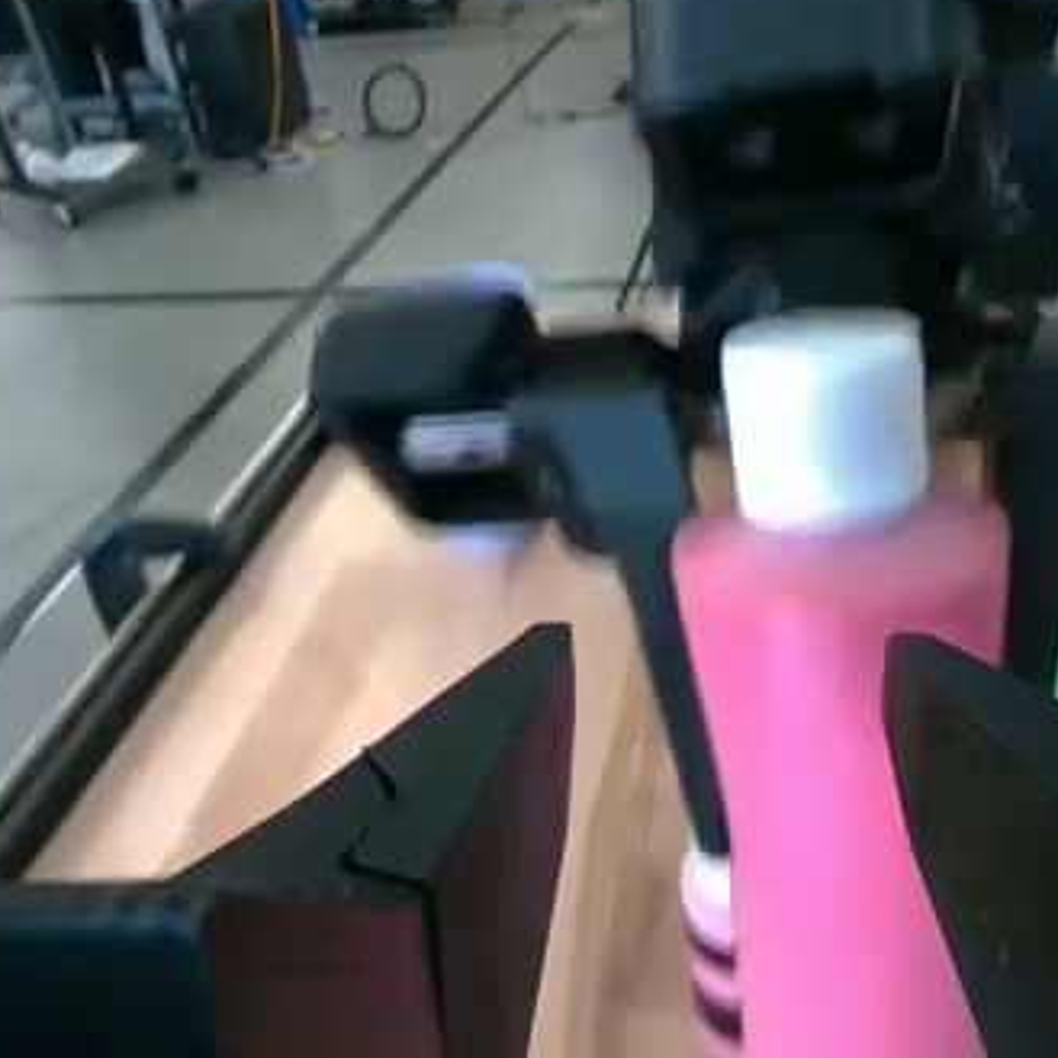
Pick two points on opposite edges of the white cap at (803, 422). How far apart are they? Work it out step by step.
Real size: about 2.7 cm
Edge pixels: (726, 431), (924, 409)
Apparent size = sqrt((924 - 726)^2 + (431 - 409)^2) = 199 px
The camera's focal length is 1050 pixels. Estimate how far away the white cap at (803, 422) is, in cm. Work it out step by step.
Distance from the camera = focal length * real size / apparent size = 1050 * 2.7 / 199 = 14.2 cm
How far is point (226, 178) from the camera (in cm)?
392.0
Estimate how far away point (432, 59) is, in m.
5.05
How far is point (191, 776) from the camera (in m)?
0.43
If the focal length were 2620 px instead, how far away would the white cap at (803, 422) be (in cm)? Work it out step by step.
Distance from the camera = focal length * real size / apparent size = 2620 * 2.7 / 199 = 35.5 cm
